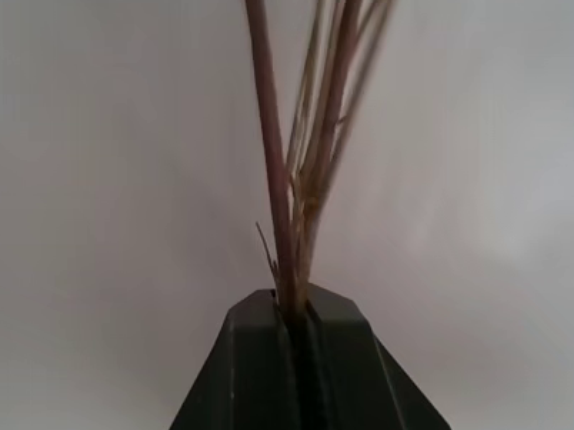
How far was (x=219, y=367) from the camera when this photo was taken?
7.0 centimetres

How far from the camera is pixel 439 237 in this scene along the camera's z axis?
109 millimetres

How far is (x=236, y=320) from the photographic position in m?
0.078

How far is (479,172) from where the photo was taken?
0.108 m

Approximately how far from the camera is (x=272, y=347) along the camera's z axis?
72mm

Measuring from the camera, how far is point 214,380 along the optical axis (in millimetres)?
69

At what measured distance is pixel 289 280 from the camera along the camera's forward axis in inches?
3.47

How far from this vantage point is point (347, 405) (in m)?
0.065

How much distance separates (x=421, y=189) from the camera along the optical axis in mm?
105
